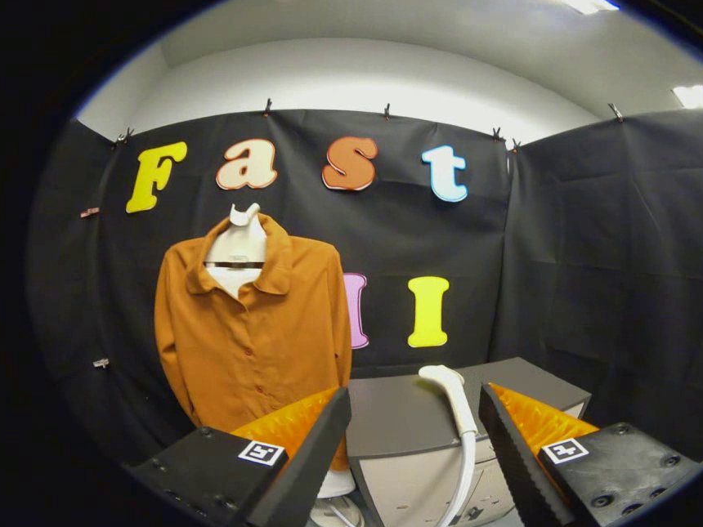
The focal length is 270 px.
need distance the wall at <624, 258> to the box at <395, 417>
[inches]
=> 33
need distance the point at <514, 281> to the point at <247, 301>
[inches]
=> 41
need distance the point at <331, 359> to the point at <541, 152>
[inches]
=> 48
need distance the point at <266, 279> to the point at <279, 109>
[inches]
=> 35
Estimate the distance from the camera to the box at <395, 417>. [inches]
=> 17
Compare the point at <514, 281> with the point at <266, 279>: which one is closer to the camera?
=> point at <266, 279>
Report the depth value at the wall at <624, 258>. [inches]
=> 20
Which has more distance from the camera: the point at <247, 301> or the point at <380, 82>?
=> point at <380, 82>
